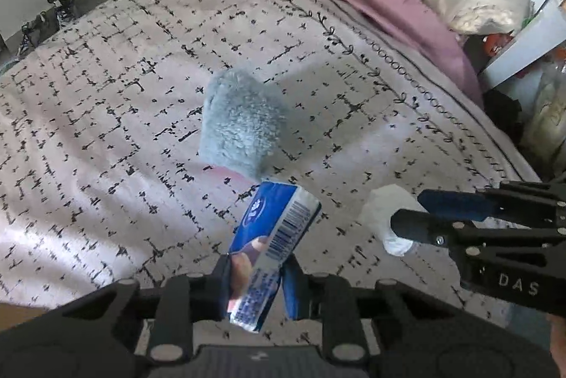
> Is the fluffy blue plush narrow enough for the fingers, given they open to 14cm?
Yes.
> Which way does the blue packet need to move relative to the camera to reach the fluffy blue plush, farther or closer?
Farther.
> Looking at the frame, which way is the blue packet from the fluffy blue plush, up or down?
Down.
